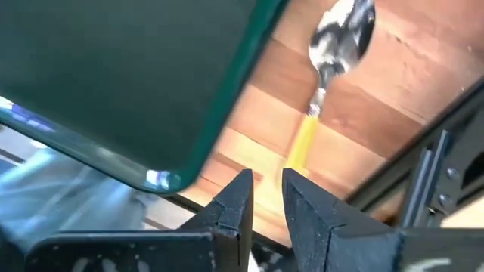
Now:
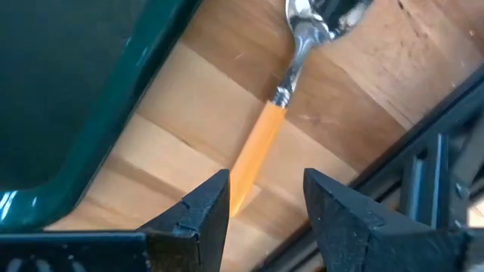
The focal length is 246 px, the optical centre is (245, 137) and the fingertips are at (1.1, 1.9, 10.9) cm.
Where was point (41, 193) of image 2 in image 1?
[178, 172]
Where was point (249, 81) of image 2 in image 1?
[293, 101]
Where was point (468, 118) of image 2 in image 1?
[467, 118]
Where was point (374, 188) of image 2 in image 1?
[396, 172]
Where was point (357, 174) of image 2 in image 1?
[385, 160]
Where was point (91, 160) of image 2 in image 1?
[202, 153]
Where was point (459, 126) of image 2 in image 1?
[460, 125]
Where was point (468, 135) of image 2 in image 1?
[464, 131]
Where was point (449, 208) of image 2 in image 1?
[437, 187]
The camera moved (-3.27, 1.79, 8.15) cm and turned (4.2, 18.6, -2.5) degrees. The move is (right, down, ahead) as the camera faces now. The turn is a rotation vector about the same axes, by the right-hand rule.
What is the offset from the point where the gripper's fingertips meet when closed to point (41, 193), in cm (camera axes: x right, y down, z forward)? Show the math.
In image 1: (178, 172)
Lens distortion: small
Corrected for the turn = (178, 172) rotated by (-4.2, -18.6, 2.5) degrees = (76, 193)
Shift in x = 76 - 41 = 35 px
Pixels from centre = 76 - 245 = -169 px
Depth = (focal length × move right - pixels from centre × move ahead) / shift = (246 × (-3.27) - (-169) × 8.15) / 35 = (-804.42 - (-1377.35)) / 35 = 572.93 / 35 = 16.4 cm
Right of the camera ≈ -13.8 cm
Down from the camera ≈ 3.8 cm
From the fingertips = (right, down, depth) - fingertips = (-13.8, 3.8, 16.4) - (1.1, 1.9, 10.9) = (-14.9, 1.9, 5.5) cm
Between the fingers? no
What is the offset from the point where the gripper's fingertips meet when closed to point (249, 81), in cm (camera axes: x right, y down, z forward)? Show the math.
In image 1: (293, 101)
Lens distortion: small
Corrected for the turn = (293, 101) rotated by (-4.2, -18.6, 2.5) degrees = (213, 120)
Shift in y = 120 - 81 = 39 px
Pixels from centre = 120 - 137 = -17 px
Depth = (focal length × move down - pixels from centre × move ahead) / shift = (246 × 1.79 - (-17) × 8.15) / 39 = (440.34 - (-138.55)) / 39 = 578.89 / 39 = 14.8 cm
Right of the camera = (x - centre x) × depth / focal length = (249 - 245) × 14.8 / 246 = 0.2 cm
Down from the camera = (y - centre y) × depth / focal length = (81 - 137) × 14.8 / 246 = -3.4 cm
From the fingertips = (right, down, depth) - fingertips = (0.2, -3.4, 14.8) - (1.1, 1.9, 10.9) = (-0.9, -5.3, 3.9) cm
Between the fingers? no
